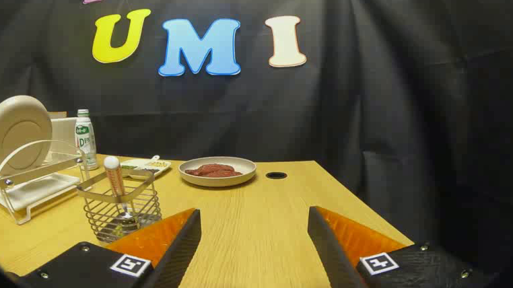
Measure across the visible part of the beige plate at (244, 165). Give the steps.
Physical size ≈ 19.0 cm
Opposite edges: (179, 171), (255, 171)
Size in the image = 255 − 179 = 76 px
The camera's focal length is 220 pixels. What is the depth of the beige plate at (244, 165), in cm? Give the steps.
Distance from the camera = focal length × physical size / size in the image = 220 × 19.0 / 76 = 55.0 cm
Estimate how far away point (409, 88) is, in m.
0.631
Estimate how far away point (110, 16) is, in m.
0.797
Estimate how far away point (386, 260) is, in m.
0.064
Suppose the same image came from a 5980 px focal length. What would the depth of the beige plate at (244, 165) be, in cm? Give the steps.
Distance from the camera = focal length × physical size / size in the image = 5980 × 19.0 / 76 = 1495.0 cm
